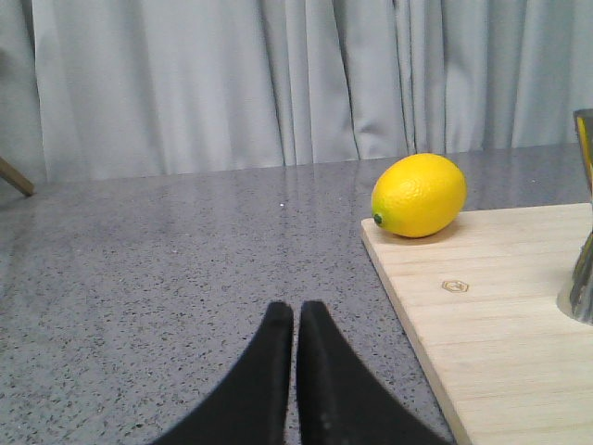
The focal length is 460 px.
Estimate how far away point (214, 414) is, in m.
0.07
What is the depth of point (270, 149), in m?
0.74
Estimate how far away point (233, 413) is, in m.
0.07
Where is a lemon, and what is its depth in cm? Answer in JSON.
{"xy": [419, 195], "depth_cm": 35.6}
